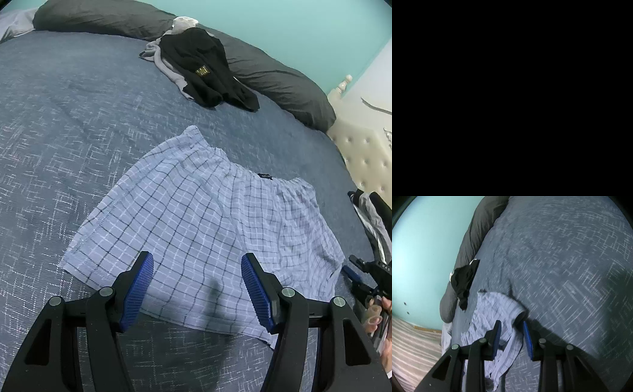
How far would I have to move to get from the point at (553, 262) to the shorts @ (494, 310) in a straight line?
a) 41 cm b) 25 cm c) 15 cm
c
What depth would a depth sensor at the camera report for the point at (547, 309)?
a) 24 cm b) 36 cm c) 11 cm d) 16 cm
c
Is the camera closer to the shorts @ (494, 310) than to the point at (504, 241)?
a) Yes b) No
a
